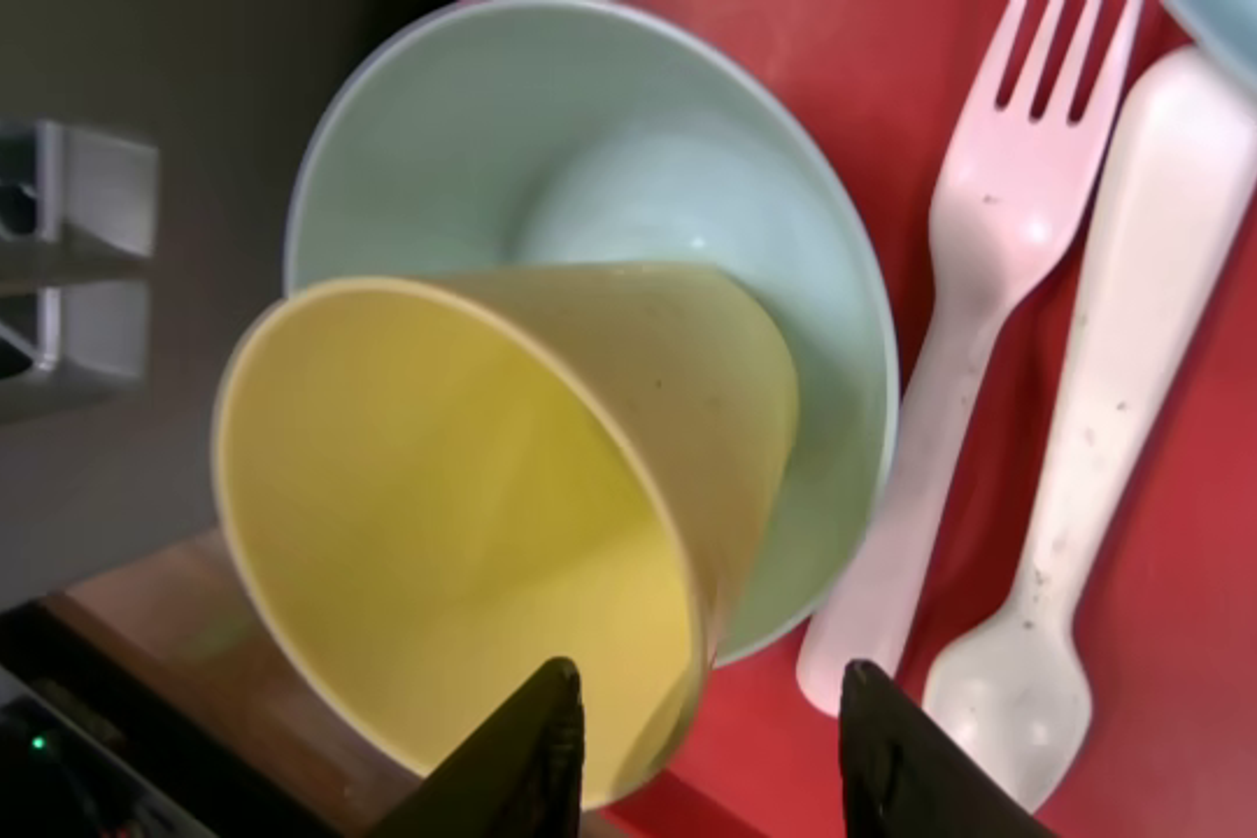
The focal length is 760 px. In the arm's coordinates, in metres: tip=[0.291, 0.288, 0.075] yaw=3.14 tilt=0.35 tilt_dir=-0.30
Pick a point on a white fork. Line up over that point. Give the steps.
White fork: at (1020, 171)
Where the gripper would land: (708, 694)
Offset right in the picture ≈ 0.031 m
Offset up in the picture ≈ 0.063 m
Picture right, in the arm's axes = (cos(yaw), sin(yaw)) = (cos(3.14), sin(3.14)) = (-1.000, 0.002)
Picture up, in the arm's axes = (-sin(yaw), cos(yaw)) = (-0.002, -1.000)
Move = offset right · picture right + offset up · picture up = 0.031 · (-1.000, 0.002) + 0.063 · (-0.002, -1.000) = (-0.031, -0.063) m
New position = tip + move = (0.291, 0.288) + (-0.031, -0.063) = (0.260, 0.225) m
Distance to move = √((-0.031)² + (-0.063)²) = 0.070 m
Lined up to begin with (within 0.02 m)? 0.070 ≥ 0.02, so no
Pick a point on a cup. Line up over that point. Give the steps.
Cup: at (508, 431)
Where the gripper would land: (708, 694)
Offset right in the picture ≈ -0.057 m
Offset up in the picture ≈ 0.014 m
Picture right, in the arm's axes = (cos(yaw), sin(yaw)) = (cos(3.14), sin(3.14)) = (-1.000, 0.002)
Picture up, in the arm's axes = (-sin(yaw), cos(yaw)) = (-0.002, -1.000)
Move = offset right · picture right + offset up · picture up = -0.057 · (-1.000, 0.002) + 0.014 · (-0.002, -1.000) = (0.057, -0.014) m
New position = tip + move = (0.291, 0.288) + (0.057, -0.014) = (0.348, 0.274) m
Distance to move = √(0.057² + (-0.014)²) = 0.059 m
Lined up to begin with (within 0.02 m)? 0.059 ≥ 0.02, so no
